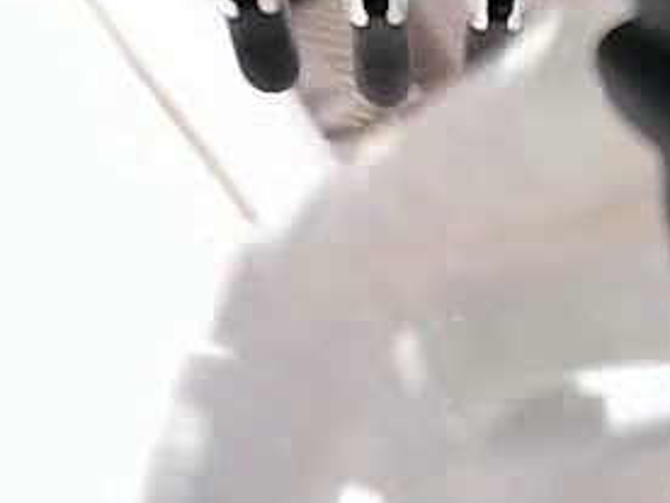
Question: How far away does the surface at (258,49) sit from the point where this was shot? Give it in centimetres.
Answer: 17.6 cm

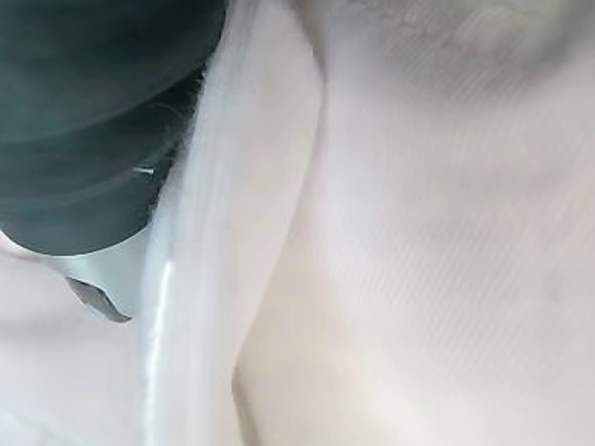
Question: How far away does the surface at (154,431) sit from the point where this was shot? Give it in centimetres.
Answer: 10.0 cm

